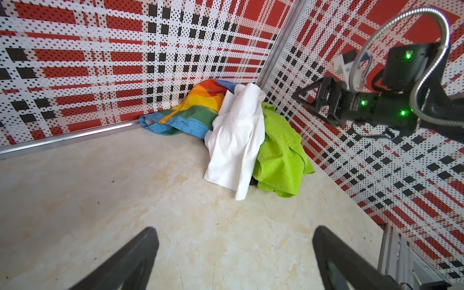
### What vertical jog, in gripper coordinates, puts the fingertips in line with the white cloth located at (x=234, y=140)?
10.1 centimeters down.

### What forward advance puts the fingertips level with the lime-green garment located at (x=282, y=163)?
29.3 centimeters.

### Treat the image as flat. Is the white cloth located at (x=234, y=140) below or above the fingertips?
Above.

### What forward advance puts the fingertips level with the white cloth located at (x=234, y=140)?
33.0 centimeters.

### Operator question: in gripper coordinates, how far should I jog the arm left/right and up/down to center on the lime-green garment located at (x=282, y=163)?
12.9 centimeters to the right / 14.6 centimeters down.

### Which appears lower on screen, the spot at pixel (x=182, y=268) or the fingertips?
The spot at pixel (x=182, y=268).

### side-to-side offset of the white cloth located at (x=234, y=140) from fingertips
0.4 centimeters to the right.

